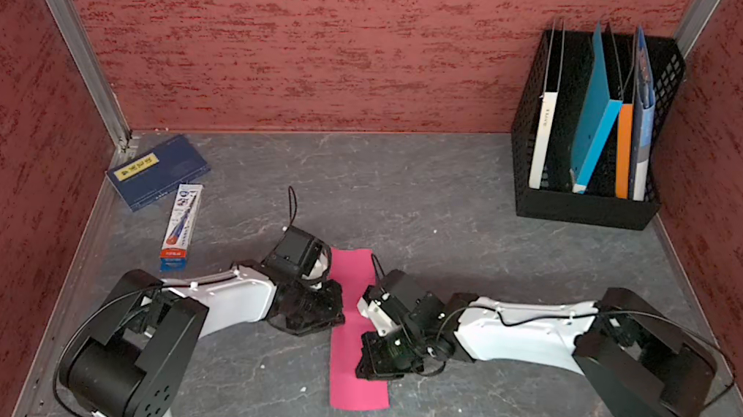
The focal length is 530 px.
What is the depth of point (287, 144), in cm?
121.9
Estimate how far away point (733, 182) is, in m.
0.936
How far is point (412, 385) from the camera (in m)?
0.873
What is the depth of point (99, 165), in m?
1.194
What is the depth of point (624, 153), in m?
0.944
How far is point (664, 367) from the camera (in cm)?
49.5
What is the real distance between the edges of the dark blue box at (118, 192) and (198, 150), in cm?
19.1
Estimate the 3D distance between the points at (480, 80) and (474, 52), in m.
0.079
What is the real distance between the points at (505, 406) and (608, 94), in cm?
53.6
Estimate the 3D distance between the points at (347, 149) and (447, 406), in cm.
58.7
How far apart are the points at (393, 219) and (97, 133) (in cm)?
68.7
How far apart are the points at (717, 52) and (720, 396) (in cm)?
72.2
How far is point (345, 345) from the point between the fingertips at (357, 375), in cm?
5.3
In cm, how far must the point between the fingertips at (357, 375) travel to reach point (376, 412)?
6.3
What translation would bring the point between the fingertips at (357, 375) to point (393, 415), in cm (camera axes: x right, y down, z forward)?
5.5, 5.3, -3.1
